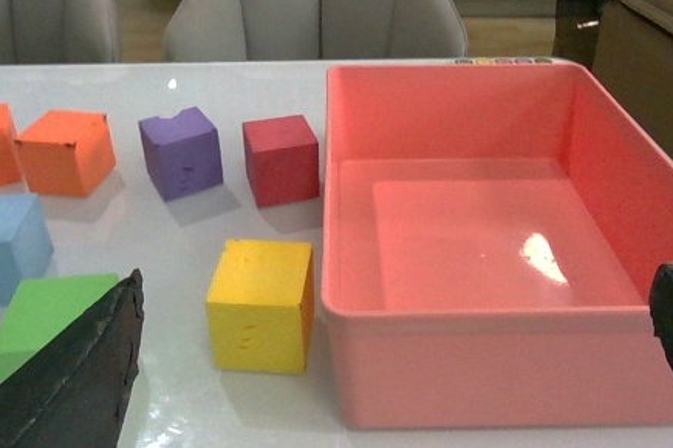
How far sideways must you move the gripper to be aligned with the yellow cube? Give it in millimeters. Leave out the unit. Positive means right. -46
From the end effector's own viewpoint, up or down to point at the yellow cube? down
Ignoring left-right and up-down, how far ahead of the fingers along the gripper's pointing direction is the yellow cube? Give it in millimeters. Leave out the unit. 209
